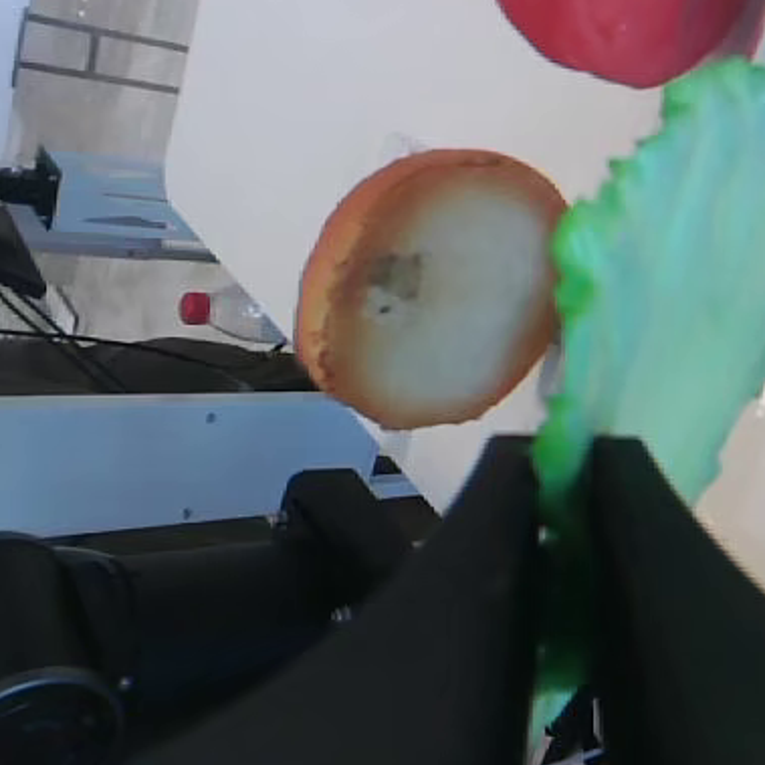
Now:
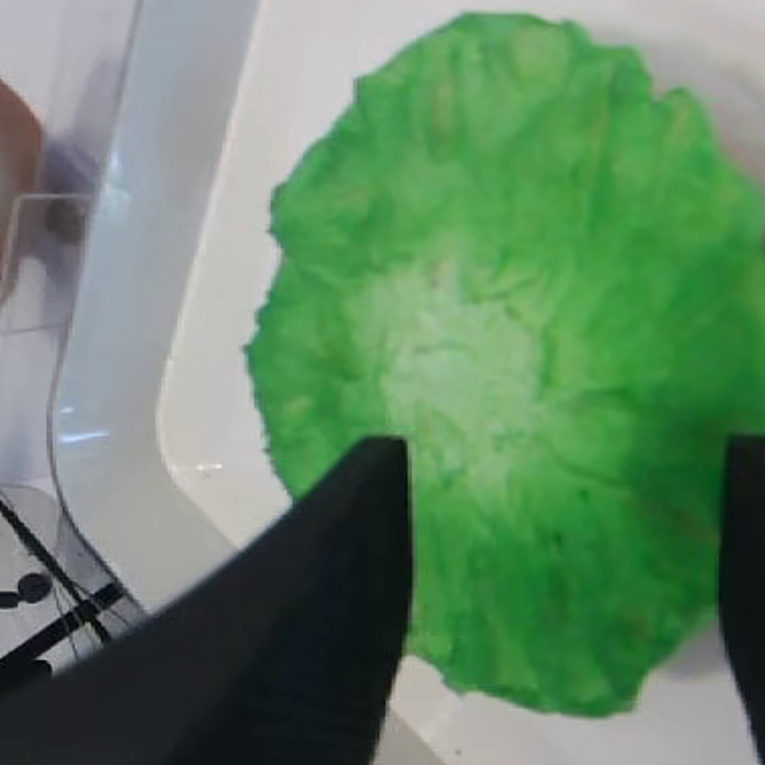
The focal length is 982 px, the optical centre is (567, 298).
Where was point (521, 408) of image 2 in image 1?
out of view
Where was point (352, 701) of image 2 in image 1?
on the gripper
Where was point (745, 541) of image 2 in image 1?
on the gripper
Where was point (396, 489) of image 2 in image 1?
on the gripper
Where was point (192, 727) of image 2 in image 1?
on the gripper
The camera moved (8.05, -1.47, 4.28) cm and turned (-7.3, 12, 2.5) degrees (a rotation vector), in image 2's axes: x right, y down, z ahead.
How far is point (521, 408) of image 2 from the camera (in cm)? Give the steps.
Match in image 1: out of view, so can't triangulate
Estimated depth ~ 17.0 cm
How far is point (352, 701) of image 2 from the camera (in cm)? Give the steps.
Match in image 1: it moves with the camera, so can't triangulate
Estimated depth ~ 9.5 cm
